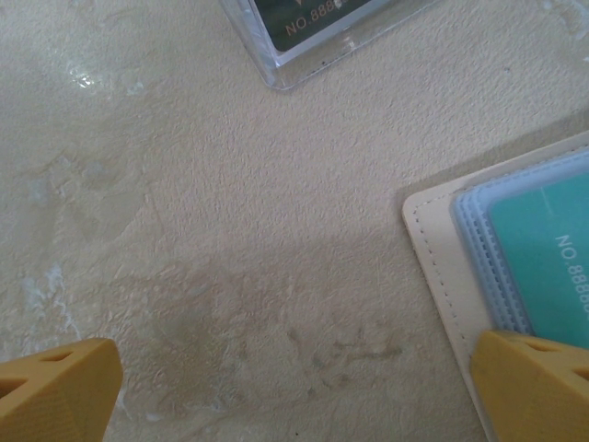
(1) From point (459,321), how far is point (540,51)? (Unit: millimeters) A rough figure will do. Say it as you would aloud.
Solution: seventy-seven millimetres
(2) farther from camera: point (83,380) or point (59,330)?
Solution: point (59,330)
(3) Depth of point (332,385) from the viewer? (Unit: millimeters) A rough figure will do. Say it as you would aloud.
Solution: ninety-nine millimetres
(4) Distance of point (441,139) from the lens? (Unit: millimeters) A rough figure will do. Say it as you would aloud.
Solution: ninety-nine millimetres
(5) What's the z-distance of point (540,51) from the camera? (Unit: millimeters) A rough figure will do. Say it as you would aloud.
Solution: ninety-seven millimetres
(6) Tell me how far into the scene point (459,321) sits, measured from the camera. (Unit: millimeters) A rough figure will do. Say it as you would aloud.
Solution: ninety-six millimetres
